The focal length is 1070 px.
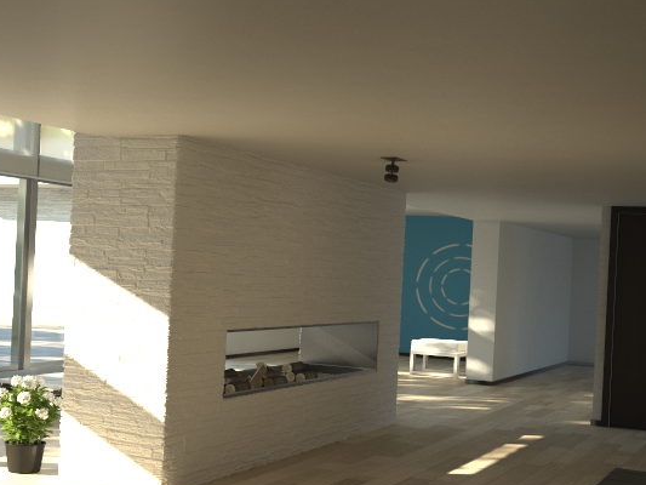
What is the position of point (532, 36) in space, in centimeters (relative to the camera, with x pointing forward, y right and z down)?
(316, 60, -59)

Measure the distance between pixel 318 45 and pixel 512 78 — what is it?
804mm

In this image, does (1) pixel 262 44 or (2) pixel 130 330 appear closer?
(1) pixel 262 44

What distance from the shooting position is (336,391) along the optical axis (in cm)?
790

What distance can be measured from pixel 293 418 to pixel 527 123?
3.12 meters

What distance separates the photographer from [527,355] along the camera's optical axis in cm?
1451

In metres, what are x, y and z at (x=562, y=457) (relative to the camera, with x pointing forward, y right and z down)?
(7.85, 1.72, 1.55)

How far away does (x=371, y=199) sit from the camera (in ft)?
27.7

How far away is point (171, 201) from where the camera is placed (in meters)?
5.75

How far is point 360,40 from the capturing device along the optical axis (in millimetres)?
3278

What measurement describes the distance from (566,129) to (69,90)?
7.35ft

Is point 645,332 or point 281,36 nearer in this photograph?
point 281,36

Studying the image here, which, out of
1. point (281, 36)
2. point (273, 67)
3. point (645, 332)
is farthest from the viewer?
point (645, 332)

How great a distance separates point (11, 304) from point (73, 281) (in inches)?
196

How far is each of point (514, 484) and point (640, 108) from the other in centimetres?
309

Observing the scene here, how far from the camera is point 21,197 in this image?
10.8 metres

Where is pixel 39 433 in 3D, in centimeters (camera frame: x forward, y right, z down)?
(614, -166, 112)

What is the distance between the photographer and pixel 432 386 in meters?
12.5

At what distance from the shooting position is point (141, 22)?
3120 millimetres

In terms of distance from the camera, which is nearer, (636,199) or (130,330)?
(130,330)

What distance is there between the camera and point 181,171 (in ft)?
19.0

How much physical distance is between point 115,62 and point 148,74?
0.76 ft

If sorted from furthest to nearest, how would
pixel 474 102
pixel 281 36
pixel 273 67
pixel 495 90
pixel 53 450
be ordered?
pixel 53 450 → pixel 474 102 → pixel 495 90 → pixel 273 67 → pixel 281 36
